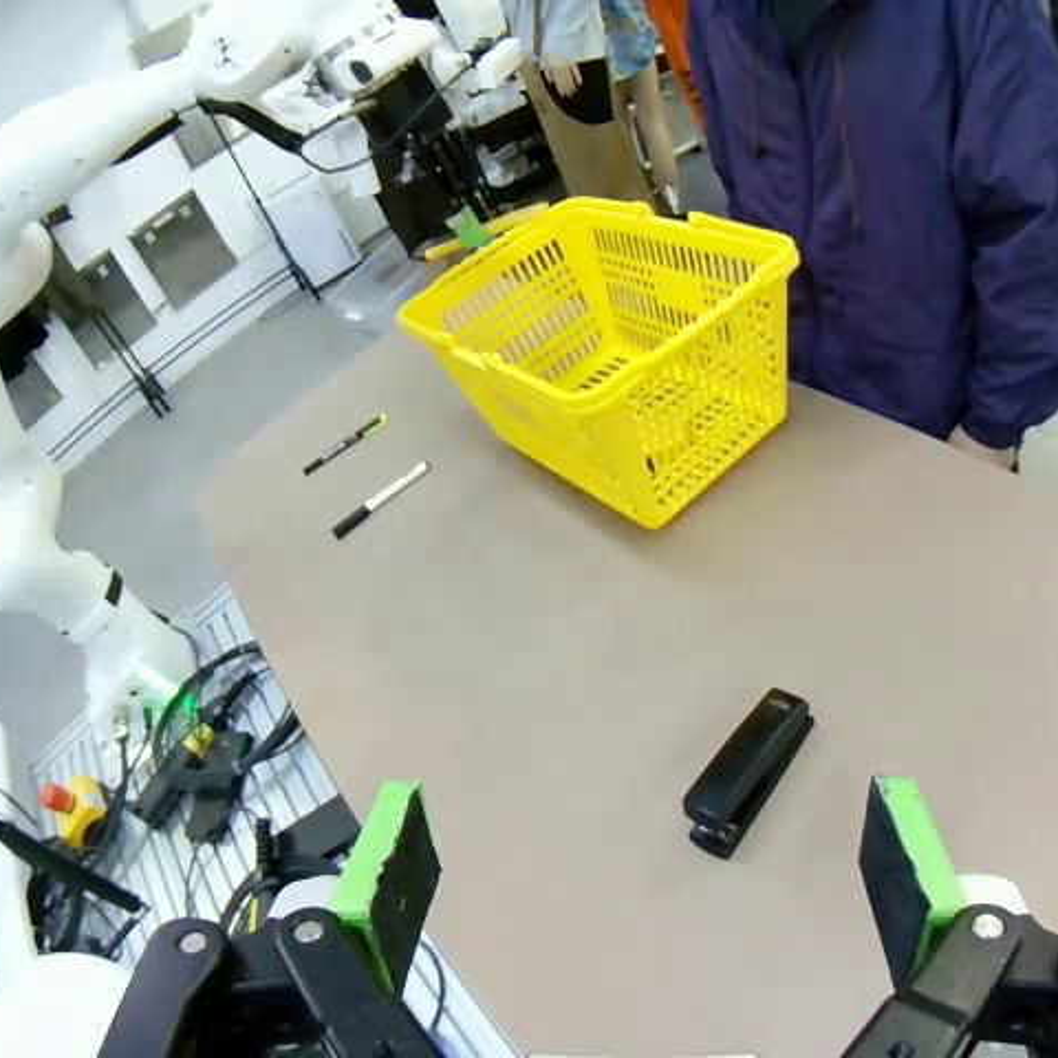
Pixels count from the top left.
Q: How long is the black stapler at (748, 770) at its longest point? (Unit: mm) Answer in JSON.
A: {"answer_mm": 119}
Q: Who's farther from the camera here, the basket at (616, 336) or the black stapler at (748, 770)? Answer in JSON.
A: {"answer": "basket"}
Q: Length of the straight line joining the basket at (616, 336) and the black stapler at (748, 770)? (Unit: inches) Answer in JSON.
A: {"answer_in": 23.3}
